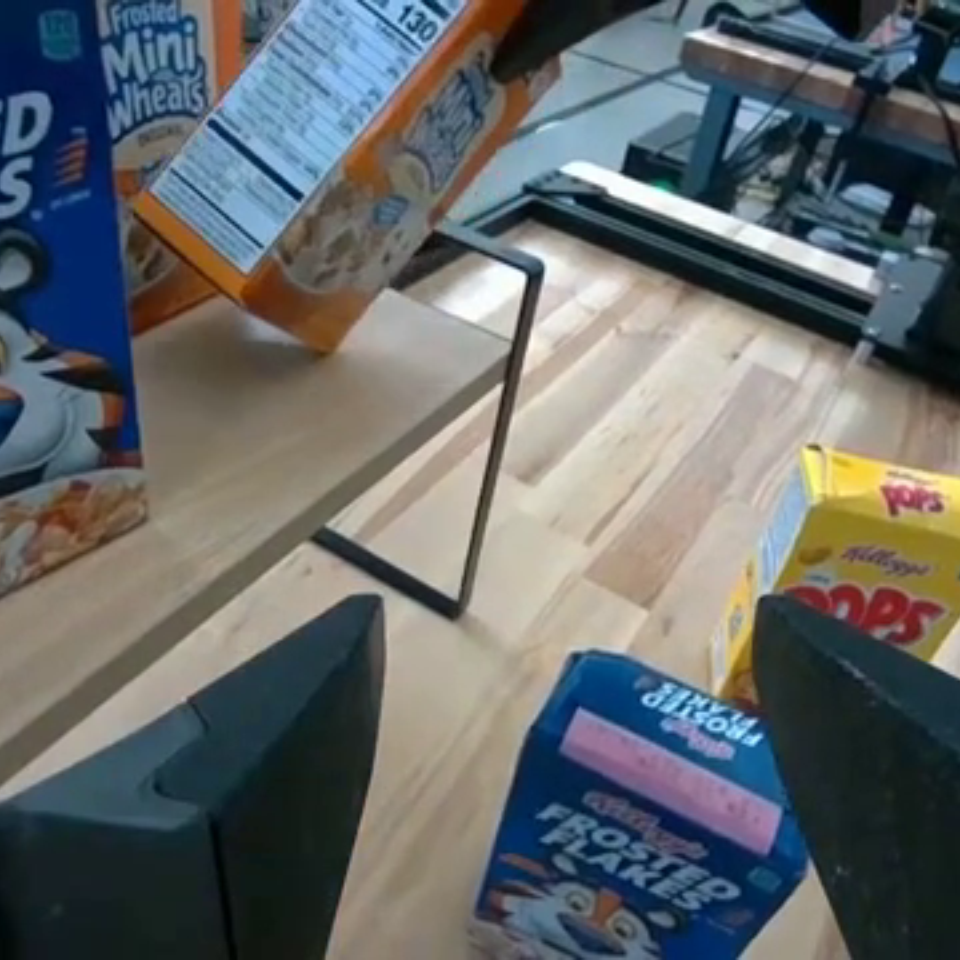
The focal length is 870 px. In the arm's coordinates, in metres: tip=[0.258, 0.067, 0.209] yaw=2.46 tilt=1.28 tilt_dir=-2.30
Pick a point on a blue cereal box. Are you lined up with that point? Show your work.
Blue cereal box: pixel (646, 857)
Where the gripper would land if it went straight down: below the image
Offset right in the image ≈ 0.047 m
Offset up in the image ≈ 0.044 m
Image right, in the arm's axes = (cos(yaw), sin(yaw)) = (cos(2.46), sin(2.46)) = (-0.777, 0.630)
Image up, in the arm's axes = (-sin(yaw), cos(yaw)) = (-0.630, -0.777)
Move = offset right × image right + offset up × image up = 0.047 × (-0.777, 0.630) + 0.044 × (-0.630, -0.777) = (-0.064, -0.005) m
Goal = tip + move = (0.258, 0.067) + (-0.064, -0.005) = (0.194, 0.062) m
Length of the move = √((-0.064)² + (-0.005)²) = 0.064 m
Lined up (within 0.02 m)? 0.064 ≥ 0.02, so no
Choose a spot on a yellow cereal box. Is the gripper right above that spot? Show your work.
Yellow cereal box: pixel (878, 548)
Where the gripper would land if it went straight down: below the image
Offset right in the image ≈ 0.148 m
Offset up in the image ≈ 0.167 m
Image right, in the arm's axes = (cos(yaw), sin(yaw)) = (cos(2.46), sin(2.46)) = (-0.777, 0.630)
Image up, in the arm's axes = (-sin(yaw), cos(yaw)) = (-0.630, -0.777)
Move = offset right × image right + offset up × image up = 0.148 × (-0.777, 0.630) + 0.167 × (-0.630, -0.777) = (-0.220, -0.037) m
Goal = tip + move = (0.258, 0.067) + (-0.220, -0.037) = (0.038, 0.030) m
Length of the move = √((-0.220)² + (-0.037)²) = 0.223 m
Lined up (within 0.02 m)? 0.223 ≥ 0.02, so no
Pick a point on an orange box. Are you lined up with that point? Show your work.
Orange box: pixel (364, 118)
Where the gripper would land if it went straight down: below the image
Offset right in the image ≈ -0.051 m
Offset up in the image ≈ 0.160 m
Image right, in the arm's axes = (cos(yaw), sin(yaw)) = (cos(2.46), sin(2.46)) = (-0.777, 0.630)
Image up, in the arm's axes = (-sin(yaw), cos(yaw)) = (-0.630, -0.777)
Move = offset right × image right + offset up × image up = -0.051 × (-0.777, 0.630) + 0.160 × (-0.630, -0.777) = (-0.061, -0.156) m
Goal = tip + move = (0.258, 0.067) + (-0.061, -0.156) = (0.197, -0.089) m
Length of the move = √((-0.061)² + (-0.156)²) = 0.168 m
Lined up (within 0.02 m)? 0.168 ≥ 0.02, so no
